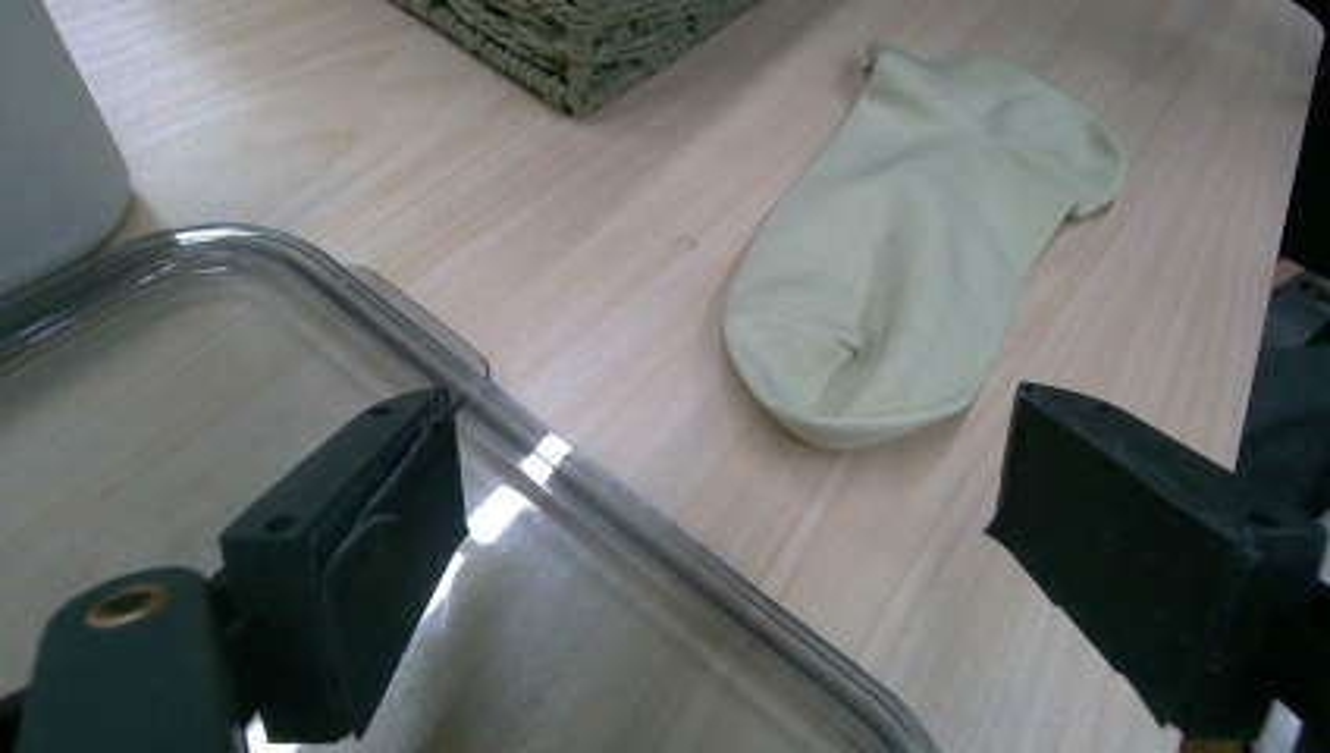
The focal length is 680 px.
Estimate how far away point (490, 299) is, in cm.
16.1
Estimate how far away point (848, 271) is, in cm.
18.6
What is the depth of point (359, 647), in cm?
6.8
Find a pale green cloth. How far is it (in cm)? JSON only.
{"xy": [961, 161], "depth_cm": 22.7}
